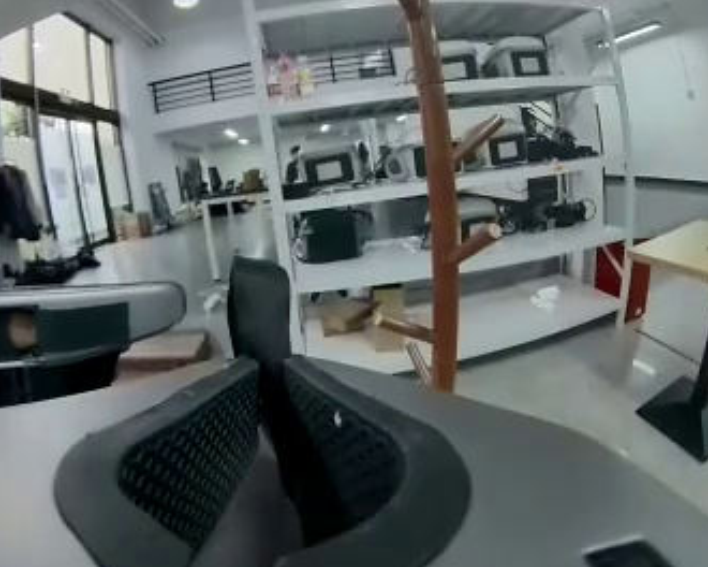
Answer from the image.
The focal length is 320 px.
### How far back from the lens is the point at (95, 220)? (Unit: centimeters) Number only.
438

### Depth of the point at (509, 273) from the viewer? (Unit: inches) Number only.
99

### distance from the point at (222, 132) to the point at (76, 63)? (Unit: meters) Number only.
3.26

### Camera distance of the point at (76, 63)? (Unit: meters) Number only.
3.33

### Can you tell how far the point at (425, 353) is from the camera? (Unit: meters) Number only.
1.68

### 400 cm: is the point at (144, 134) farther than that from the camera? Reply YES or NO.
YES

